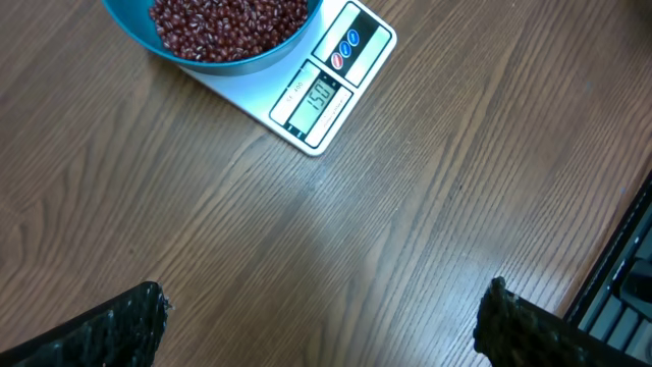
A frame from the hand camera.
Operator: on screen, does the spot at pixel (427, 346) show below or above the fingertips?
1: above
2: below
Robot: 2
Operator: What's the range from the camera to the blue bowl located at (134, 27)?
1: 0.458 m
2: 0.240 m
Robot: 2
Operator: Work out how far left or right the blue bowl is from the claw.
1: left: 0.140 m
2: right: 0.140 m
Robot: 1
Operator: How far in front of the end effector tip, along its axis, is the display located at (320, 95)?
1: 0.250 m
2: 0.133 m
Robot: 1
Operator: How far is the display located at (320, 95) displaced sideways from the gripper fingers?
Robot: left: 0.006 m
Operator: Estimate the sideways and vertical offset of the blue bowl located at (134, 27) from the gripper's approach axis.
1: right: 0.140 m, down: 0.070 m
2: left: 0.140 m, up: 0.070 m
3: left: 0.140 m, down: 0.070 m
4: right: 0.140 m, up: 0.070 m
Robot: 2
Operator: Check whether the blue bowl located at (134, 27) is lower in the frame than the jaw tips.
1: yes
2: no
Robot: 2
